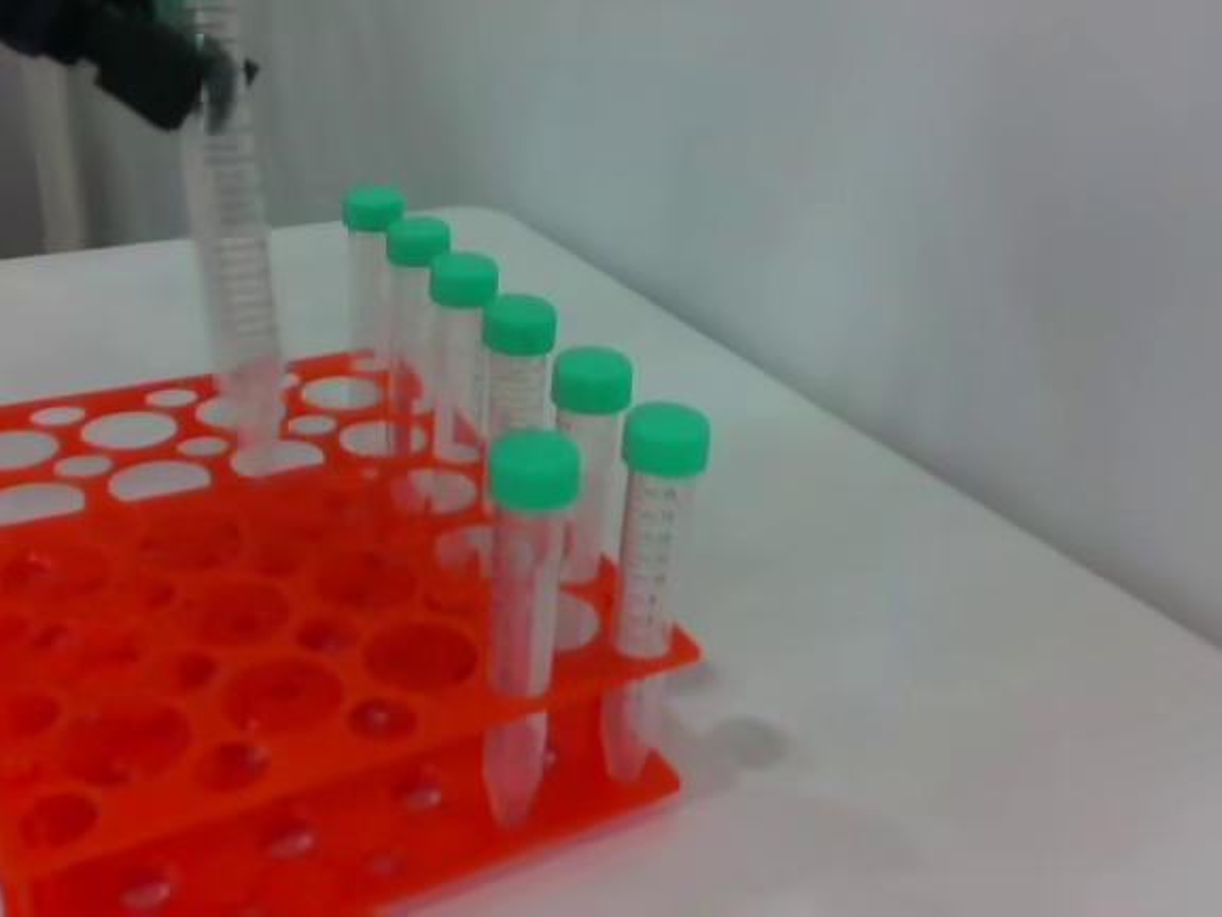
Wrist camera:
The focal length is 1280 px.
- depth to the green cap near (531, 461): 0.303m
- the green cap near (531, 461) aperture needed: 0.021m
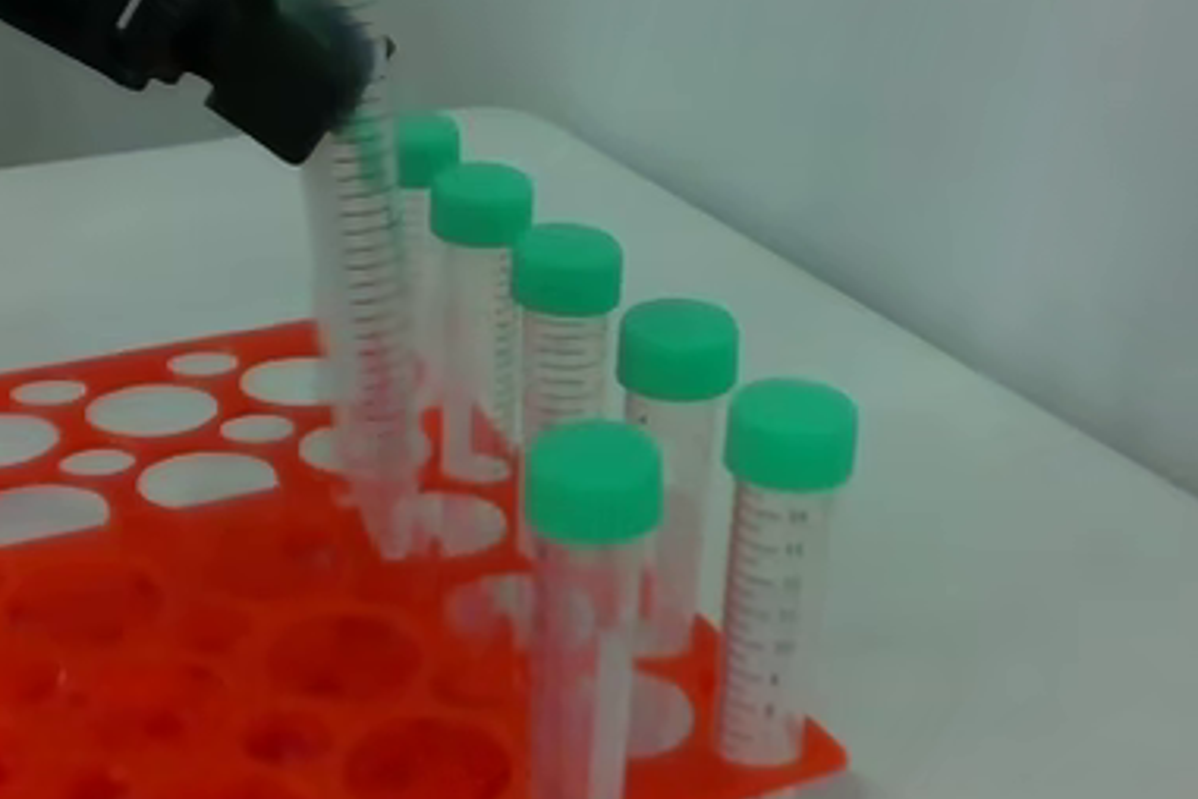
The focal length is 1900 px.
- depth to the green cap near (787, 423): 0.308m
